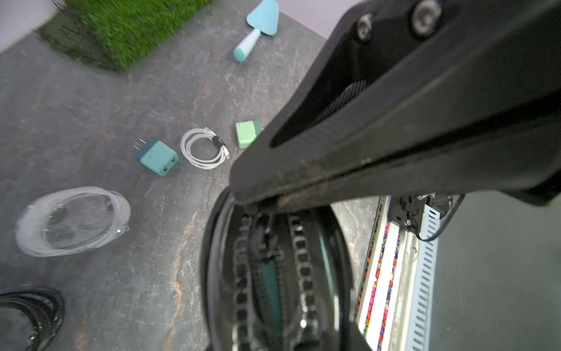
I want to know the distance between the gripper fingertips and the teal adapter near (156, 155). Around 11.7 inches
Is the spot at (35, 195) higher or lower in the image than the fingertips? Higher
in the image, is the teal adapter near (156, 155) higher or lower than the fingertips Higher
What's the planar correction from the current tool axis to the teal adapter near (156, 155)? Left by 7.7 inches and down by 1.1 inches
